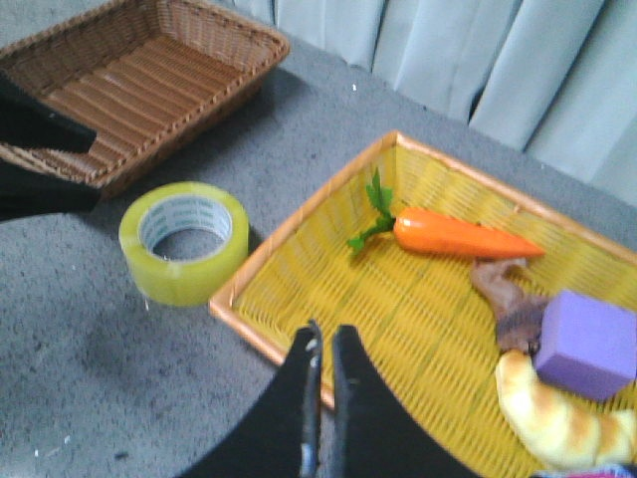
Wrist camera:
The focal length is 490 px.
[request] Could you work out the distance between the bread roll at <569, 437> and the carrot at <421, 229>?
[reply] I'd say 20.5 cm.
[request] Can the hand, opened 5.6 cm, get around the tape? True or false?
[reply] false
[request] Which sits further from the lens, the tape or the bread roll at <569, 437>?
[reply] Looks like the tape.
